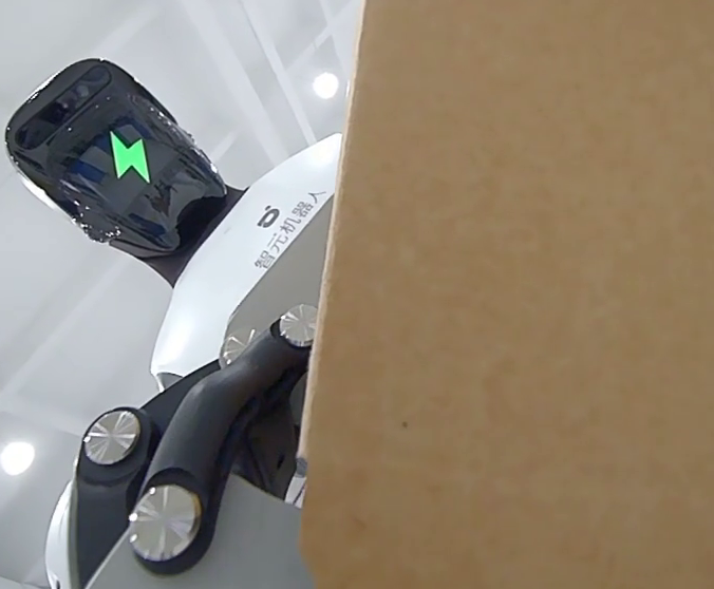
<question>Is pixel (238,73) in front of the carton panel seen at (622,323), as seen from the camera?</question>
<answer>no</answer>
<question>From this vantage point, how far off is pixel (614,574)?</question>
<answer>That's 0.051m.</answer>
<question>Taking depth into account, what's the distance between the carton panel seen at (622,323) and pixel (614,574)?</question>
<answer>Straight line: 0.024m.</answer>
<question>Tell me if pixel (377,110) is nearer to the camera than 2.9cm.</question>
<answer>no</answer>
